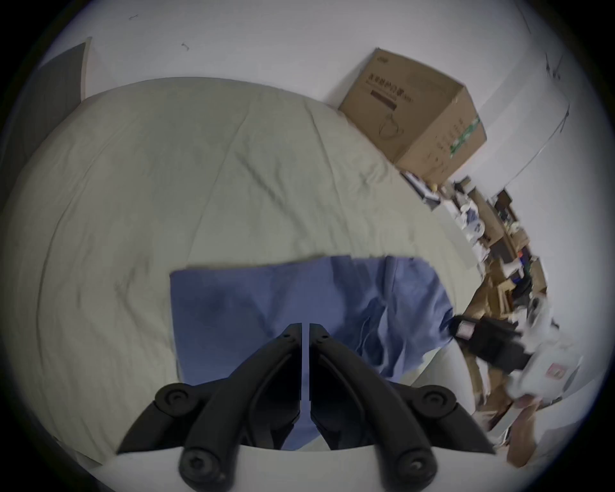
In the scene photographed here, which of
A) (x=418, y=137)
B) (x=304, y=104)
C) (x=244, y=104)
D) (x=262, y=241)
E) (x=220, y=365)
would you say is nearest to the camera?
(x=220, y=365)

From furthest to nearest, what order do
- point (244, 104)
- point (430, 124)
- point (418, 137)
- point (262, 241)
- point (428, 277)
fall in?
point (418, 137) > point (430, 124) > point (244, 104) > point (428, 277) > point (262, 241)

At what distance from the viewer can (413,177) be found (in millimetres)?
690

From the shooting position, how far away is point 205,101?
1.202ft

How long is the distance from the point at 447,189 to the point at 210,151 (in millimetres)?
1258

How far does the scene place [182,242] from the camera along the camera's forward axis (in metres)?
0.177

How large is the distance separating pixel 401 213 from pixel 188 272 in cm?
48.0

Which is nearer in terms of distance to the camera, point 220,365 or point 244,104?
point 220,365

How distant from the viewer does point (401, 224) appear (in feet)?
1.341

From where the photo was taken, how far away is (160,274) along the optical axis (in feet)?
0.489

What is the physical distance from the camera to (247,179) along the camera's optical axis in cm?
26.7

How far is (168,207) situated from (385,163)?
2.308ft

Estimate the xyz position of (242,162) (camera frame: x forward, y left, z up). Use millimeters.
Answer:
(284, 114, 148)

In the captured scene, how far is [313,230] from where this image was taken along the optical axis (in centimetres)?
26.9

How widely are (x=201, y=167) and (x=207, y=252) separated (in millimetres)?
155

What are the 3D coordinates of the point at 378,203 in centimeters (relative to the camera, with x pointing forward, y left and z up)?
(40.7, -16.8, 10.4)

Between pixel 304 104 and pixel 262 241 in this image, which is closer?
pixel 262 241

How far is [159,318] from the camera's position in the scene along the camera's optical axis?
0.128 metres

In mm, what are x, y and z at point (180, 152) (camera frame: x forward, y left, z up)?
(238, 220, 163)

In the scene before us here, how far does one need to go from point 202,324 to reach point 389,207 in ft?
1.480

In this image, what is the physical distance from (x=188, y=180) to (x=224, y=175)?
0.057 meters

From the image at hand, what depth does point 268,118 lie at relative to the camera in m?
0.421

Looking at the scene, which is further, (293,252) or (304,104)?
(304,104)
